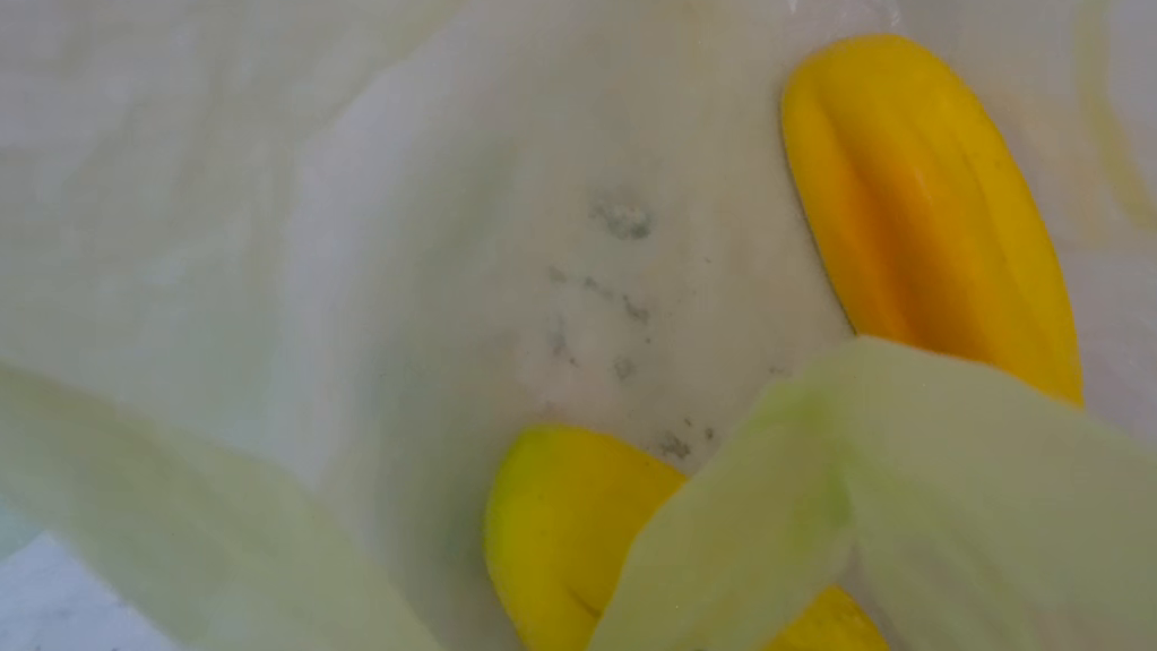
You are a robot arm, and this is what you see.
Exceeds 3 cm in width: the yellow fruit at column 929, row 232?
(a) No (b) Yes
b

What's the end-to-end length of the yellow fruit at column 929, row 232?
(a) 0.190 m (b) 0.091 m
b

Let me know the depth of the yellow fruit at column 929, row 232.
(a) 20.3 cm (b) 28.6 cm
a

